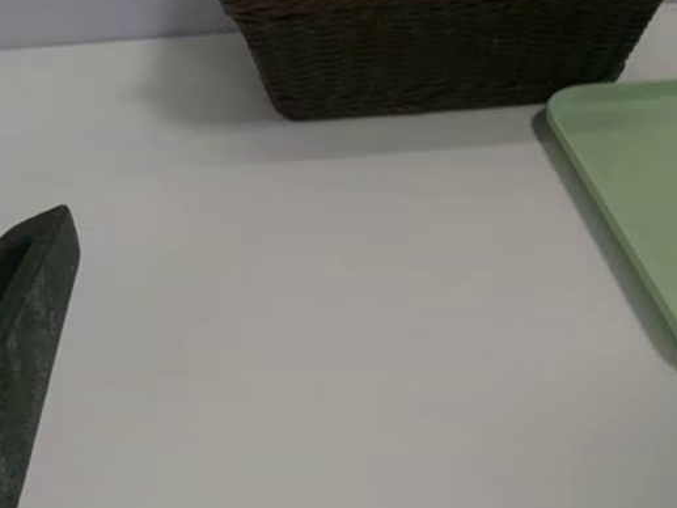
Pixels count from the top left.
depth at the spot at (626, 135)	52.8 cm
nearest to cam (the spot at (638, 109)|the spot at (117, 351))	the spot at (117, 351)
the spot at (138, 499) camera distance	32.4 cm
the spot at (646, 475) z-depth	32.5 cm
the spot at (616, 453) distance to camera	33.3 cm
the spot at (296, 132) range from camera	55.3 cm
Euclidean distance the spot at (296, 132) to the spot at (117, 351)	21.7 cm
